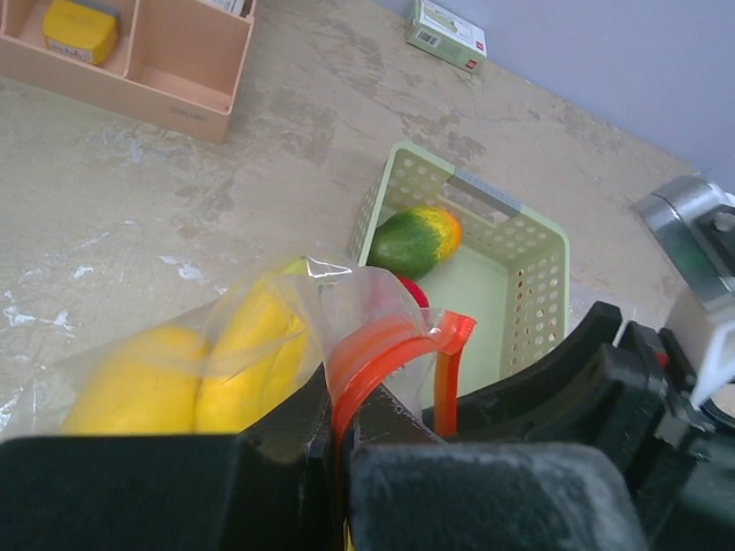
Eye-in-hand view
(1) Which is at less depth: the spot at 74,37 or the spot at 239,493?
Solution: the spot at 239,493
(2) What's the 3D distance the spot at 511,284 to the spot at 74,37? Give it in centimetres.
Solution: 45.6 cm
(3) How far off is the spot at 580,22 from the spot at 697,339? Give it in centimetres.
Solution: 62.4 cm
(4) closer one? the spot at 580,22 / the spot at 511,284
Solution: the spot at 511,284
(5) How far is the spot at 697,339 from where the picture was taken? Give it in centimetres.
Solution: 14.9 cm
